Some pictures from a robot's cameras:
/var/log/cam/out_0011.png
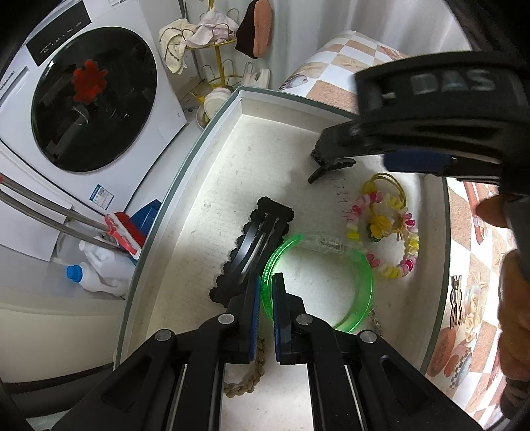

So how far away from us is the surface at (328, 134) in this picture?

4.3 inches

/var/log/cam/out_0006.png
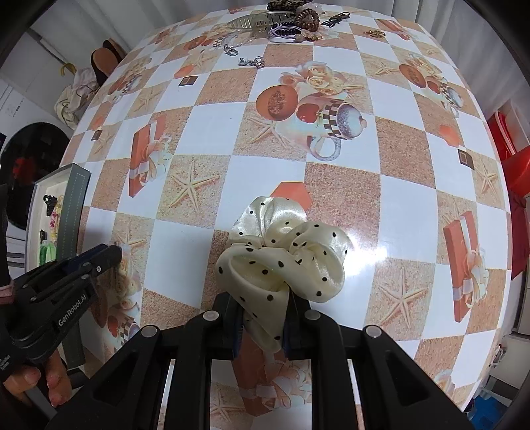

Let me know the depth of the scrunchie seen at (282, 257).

3.6 inches

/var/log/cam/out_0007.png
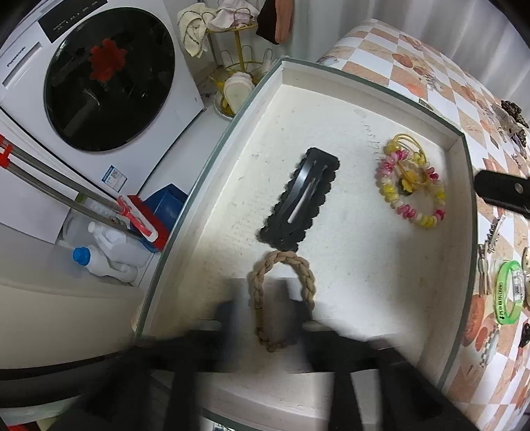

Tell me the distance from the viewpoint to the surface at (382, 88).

6.4 inches

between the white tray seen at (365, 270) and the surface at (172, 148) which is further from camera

the surface at (172, 148)

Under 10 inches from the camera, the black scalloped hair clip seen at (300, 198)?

yes

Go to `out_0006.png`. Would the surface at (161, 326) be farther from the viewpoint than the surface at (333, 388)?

yes

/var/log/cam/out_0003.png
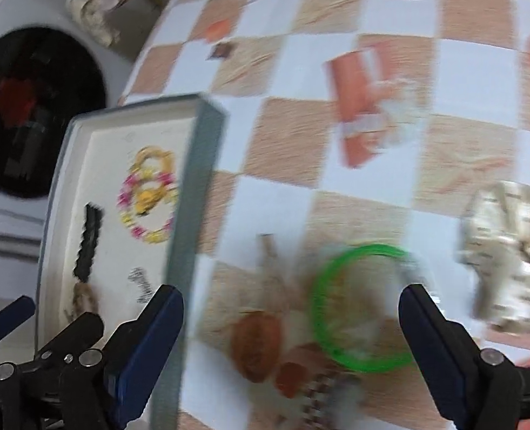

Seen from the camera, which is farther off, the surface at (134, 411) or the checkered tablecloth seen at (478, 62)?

the checkered tablecloth seen at (478, 62)

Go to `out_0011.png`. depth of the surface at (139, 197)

31.1 inches

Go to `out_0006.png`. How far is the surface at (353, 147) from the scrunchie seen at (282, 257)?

5.0 inches

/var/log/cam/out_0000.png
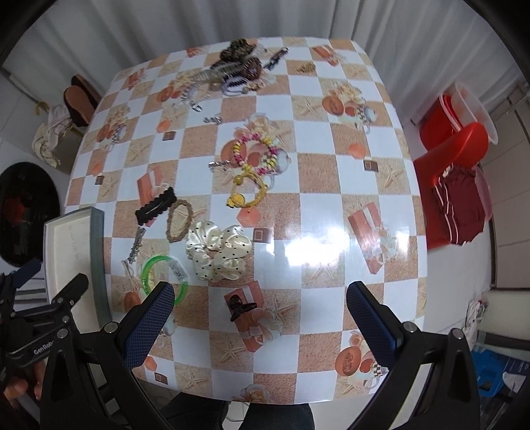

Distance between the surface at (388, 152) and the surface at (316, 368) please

14.5 inches

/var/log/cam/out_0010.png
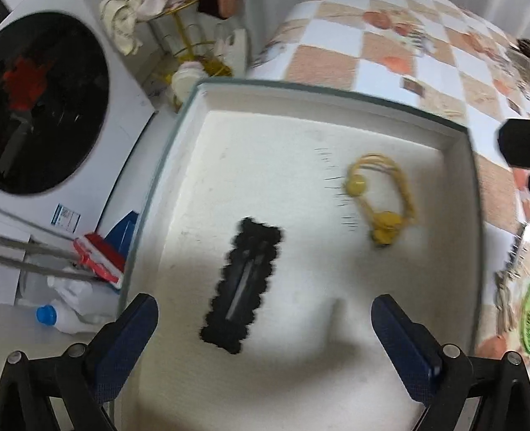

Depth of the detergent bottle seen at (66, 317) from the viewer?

21.0 inches

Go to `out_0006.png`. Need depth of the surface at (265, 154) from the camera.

6.6 inches

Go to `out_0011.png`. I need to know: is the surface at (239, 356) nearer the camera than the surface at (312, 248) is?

yes

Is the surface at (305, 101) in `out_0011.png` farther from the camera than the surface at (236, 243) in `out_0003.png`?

no

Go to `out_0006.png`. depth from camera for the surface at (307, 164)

6.3 inches

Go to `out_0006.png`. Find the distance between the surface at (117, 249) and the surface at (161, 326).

3.6 inches

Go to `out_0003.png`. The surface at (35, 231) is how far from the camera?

33.5 inches

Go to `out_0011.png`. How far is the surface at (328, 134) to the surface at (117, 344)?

7.7 inches

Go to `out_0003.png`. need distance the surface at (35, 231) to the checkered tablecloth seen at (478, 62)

43.5 inches

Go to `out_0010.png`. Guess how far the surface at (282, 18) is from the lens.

26.3 inches

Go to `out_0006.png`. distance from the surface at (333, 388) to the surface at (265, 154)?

6.5 inches

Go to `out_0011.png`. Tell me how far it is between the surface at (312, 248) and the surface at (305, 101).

5.0 inches

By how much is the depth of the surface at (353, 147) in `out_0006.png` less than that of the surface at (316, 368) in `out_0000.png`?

3.4 inches

